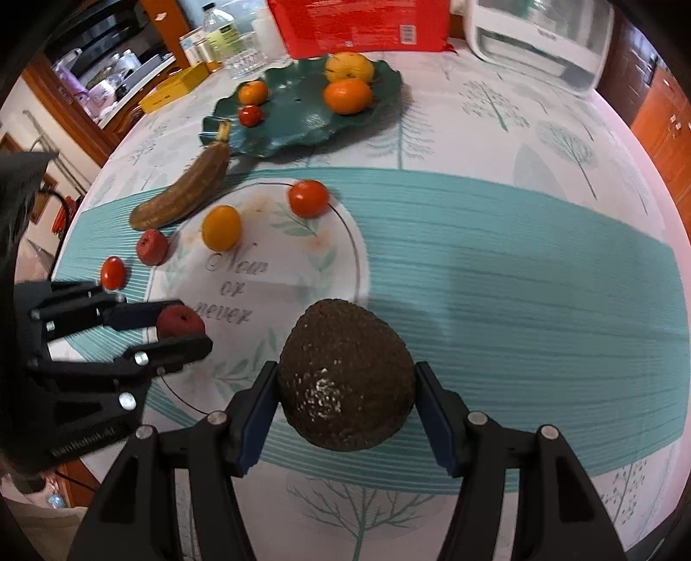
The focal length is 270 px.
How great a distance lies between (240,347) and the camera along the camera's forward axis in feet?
0.547

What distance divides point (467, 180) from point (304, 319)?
172 millimetres

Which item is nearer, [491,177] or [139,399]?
[139,399]

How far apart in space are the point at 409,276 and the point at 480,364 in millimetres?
72

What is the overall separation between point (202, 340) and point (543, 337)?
21.2 cm

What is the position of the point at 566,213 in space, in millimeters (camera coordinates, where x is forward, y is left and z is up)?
(162, -191, 73)

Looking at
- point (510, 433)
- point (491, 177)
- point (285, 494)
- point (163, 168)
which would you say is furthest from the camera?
point (163, 168)

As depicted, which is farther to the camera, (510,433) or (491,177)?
(491,177)

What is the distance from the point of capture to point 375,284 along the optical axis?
0.167 metres

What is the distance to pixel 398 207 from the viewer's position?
0.184 meters

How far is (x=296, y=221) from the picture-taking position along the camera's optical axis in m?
0.193

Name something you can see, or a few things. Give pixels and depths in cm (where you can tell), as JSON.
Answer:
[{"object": "dark bumpy avocado", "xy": [345, 380], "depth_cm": 8.9}, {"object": "yellow box", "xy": [172, 88]}, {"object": "red box", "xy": [358, 21]}, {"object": "green leaf-shaped plate", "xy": [302, 121], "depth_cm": 23.2}, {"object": "white appliance", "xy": [539, 39]}]

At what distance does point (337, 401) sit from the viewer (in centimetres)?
8.7

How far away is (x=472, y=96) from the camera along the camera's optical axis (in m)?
0.226

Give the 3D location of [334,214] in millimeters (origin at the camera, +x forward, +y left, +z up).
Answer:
(189, 9, 61)

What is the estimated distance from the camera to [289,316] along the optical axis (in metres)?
0.169

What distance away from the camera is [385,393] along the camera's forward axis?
0.292ft
